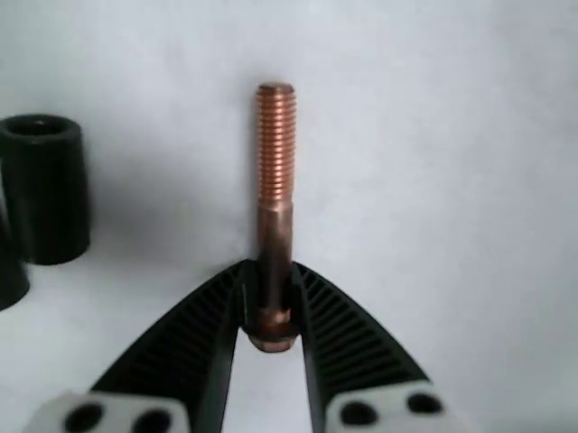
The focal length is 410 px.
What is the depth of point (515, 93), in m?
0.101
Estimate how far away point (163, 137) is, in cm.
10.2
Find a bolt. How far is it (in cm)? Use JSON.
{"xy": [273, 162], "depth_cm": 10.3}
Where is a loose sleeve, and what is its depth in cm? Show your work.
Location: (45, 185)
Edge pixels: (36, 114), (54, 264)
Apparent span = √((54 - 36)² + (264 - 114)²) = 151 px
Physical span ≈ 3.8 cm
Depth = focal length × physical span / apparent span = 410 × 3.8 / 151 = 10.3 cm
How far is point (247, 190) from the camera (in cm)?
10.9
